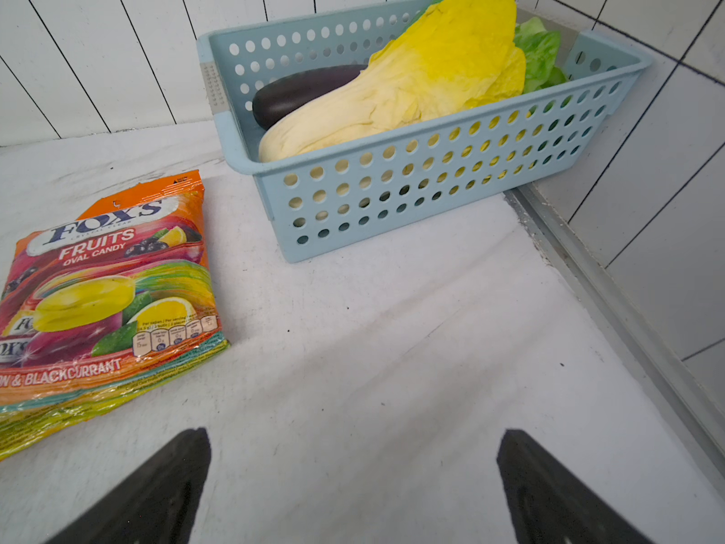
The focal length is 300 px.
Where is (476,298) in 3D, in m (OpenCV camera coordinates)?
(0.075, 0.017, 0.205)

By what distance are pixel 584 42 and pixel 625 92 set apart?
56 millimetres

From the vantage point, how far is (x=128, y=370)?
0.496 ft

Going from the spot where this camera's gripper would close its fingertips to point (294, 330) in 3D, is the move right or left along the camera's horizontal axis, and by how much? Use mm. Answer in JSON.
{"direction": "left", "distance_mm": 40}

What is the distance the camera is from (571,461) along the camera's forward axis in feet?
0.499

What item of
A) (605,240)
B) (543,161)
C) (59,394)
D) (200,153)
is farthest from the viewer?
(200,153)

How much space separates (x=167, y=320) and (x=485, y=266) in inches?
8.06

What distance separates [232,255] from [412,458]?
17.1cm

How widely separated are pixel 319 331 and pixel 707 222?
0.946 ft

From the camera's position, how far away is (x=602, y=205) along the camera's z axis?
0.280 metres

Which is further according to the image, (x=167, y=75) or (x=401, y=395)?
(x=167, y=75)

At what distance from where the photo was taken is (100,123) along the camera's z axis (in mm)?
354

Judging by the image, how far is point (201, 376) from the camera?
171 mm

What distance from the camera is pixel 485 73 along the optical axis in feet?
0.697

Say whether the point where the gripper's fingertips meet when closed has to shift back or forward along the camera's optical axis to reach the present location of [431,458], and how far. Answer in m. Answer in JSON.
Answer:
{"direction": "forward", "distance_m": 0.055}

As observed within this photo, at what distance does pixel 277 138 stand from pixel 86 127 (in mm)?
327

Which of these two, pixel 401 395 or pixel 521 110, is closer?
pixel 401 395

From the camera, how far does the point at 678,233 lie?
0.799 ft

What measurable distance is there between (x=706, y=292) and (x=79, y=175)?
54.5cm

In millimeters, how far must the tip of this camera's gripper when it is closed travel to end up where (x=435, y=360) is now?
96

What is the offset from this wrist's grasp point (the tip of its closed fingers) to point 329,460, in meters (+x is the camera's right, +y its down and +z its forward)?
(-0.014, 0.036, 0.054)

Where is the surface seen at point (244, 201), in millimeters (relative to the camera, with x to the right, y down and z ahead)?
(-103, -56, 259)

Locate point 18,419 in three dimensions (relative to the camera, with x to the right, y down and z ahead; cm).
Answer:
(-16.4, 6.5, 13.8)

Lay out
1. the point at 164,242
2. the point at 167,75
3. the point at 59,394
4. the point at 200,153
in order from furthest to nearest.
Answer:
the point at 167,75 → the point at 200,153 → the point at 164,242 → the point at 59,394

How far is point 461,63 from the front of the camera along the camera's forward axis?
0.213 metres

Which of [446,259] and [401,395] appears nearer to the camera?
[401,395]

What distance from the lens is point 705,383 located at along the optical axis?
0.238 meters
